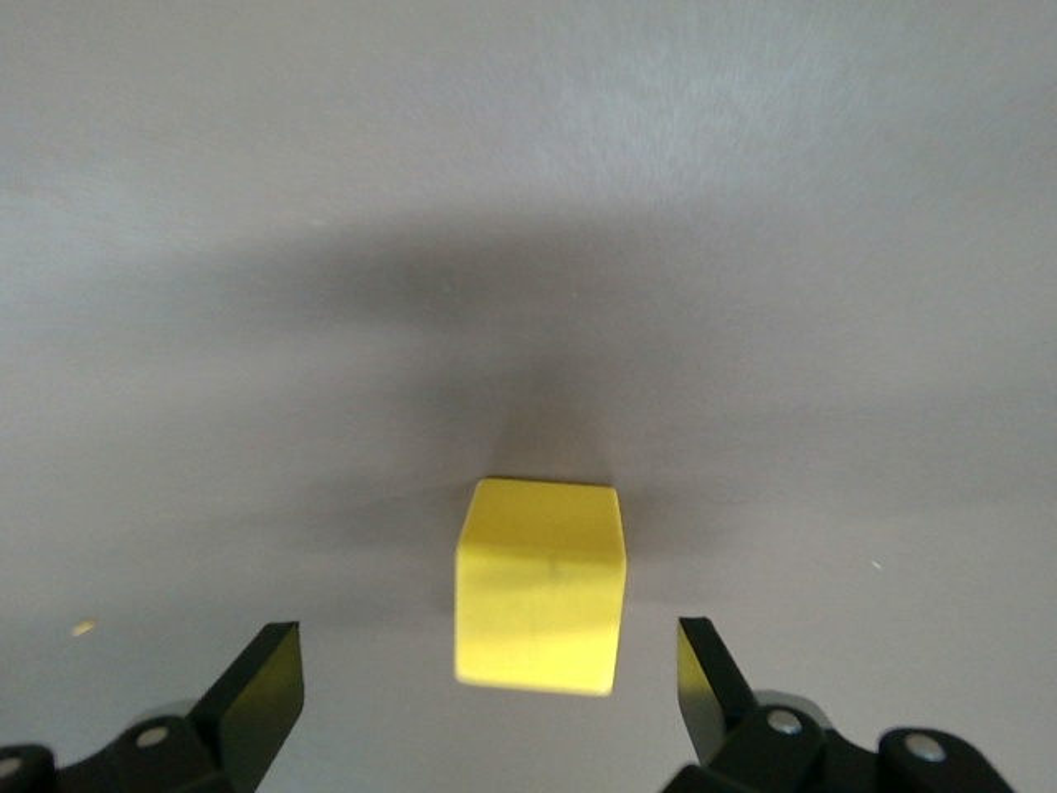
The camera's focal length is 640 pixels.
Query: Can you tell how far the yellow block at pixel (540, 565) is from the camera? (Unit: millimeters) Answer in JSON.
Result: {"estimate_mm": 193}
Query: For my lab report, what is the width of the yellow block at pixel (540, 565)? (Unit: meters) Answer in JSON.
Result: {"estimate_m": 0.051}
